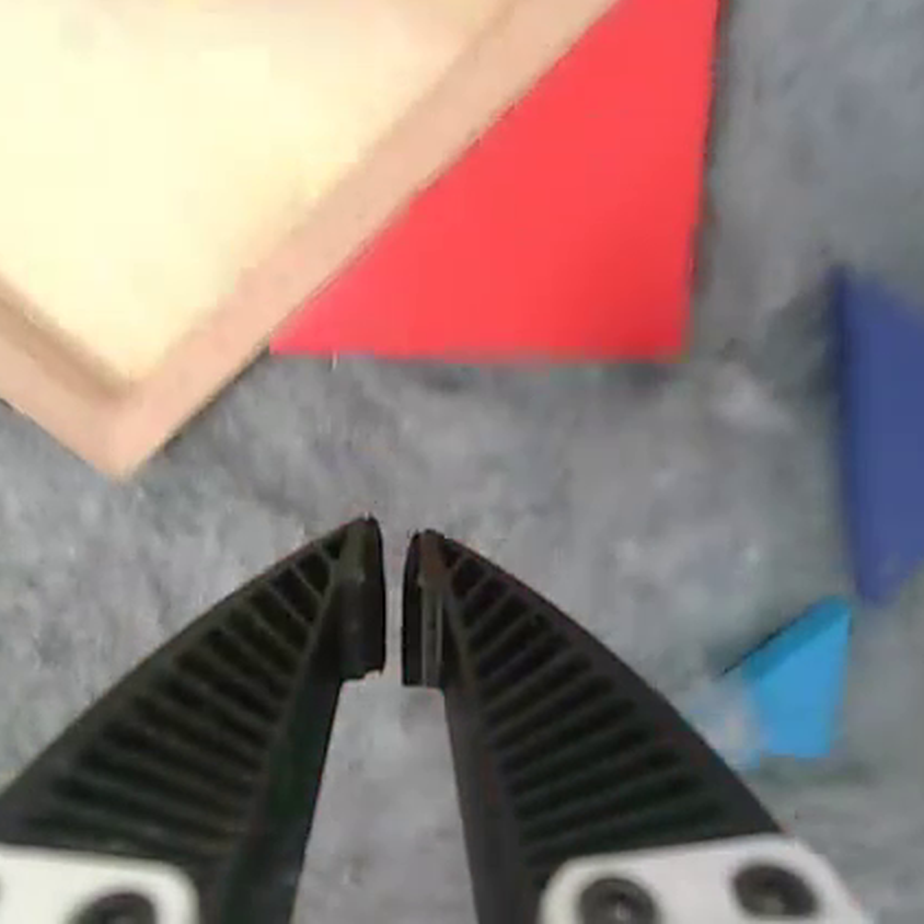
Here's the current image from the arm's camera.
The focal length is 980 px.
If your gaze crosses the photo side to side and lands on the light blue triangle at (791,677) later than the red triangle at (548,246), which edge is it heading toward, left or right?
right
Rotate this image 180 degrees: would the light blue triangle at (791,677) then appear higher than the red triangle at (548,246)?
yes
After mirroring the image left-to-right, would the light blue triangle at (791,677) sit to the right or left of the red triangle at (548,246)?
left
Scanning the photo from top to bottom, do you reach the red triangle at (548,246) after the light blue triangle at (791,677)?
no
